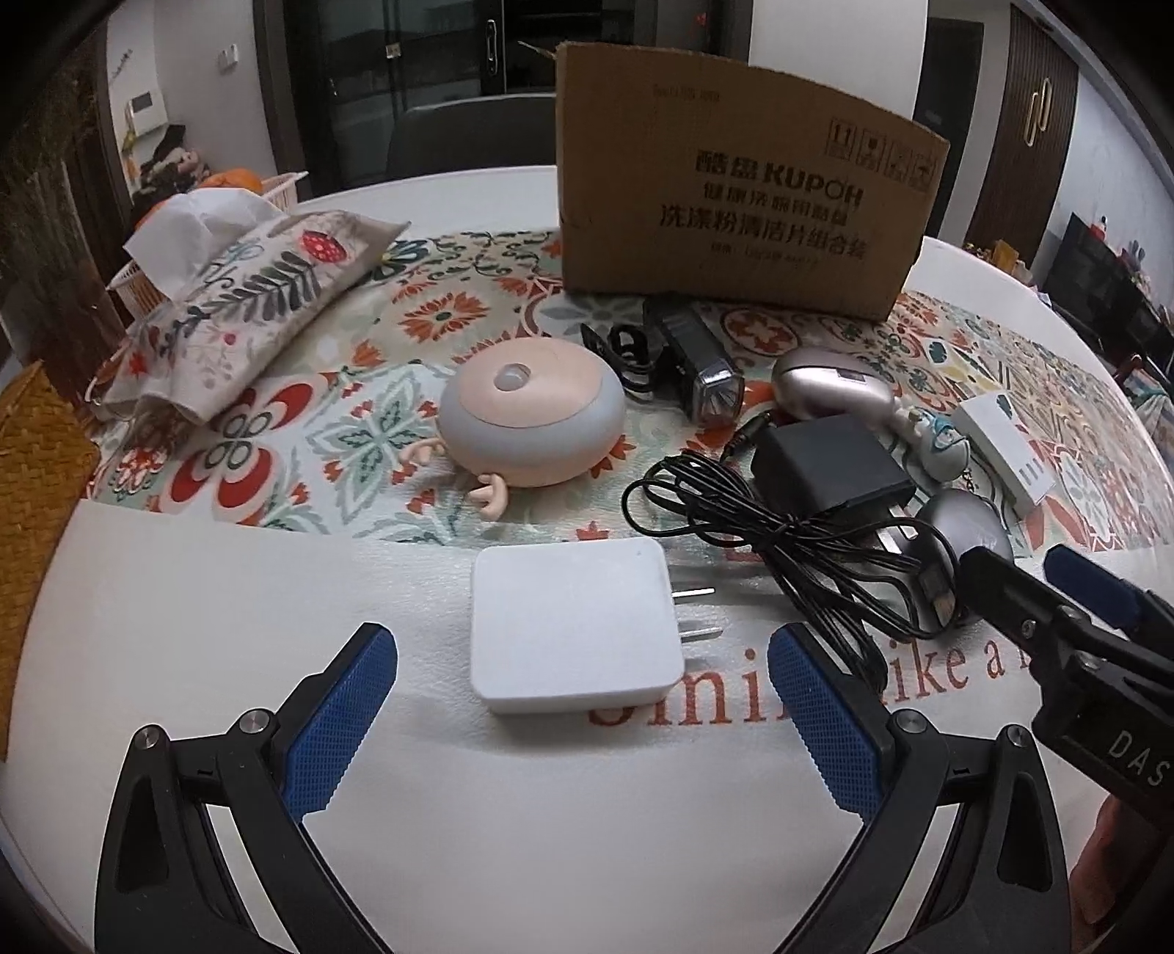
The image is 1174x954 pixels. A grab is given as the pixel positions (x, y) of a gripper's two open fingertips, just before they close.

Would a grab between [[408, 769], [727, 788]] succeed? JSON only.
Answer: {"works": false, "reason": "misses"}

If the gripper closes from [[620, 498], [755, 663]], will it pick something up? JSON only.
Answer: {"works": false, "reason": "slips"}

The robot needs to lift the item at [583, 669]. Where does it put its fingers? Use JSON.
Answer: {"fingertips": [[445, 639], [701, 628]]}

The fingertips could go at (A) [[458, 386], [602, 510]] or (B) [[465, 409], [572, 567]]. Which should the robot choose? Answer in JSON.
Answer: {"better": "A", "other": "finger_hits_object"}

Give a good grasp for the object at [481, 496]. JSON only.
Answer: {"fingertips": [[420, 445], [646, 419]]}

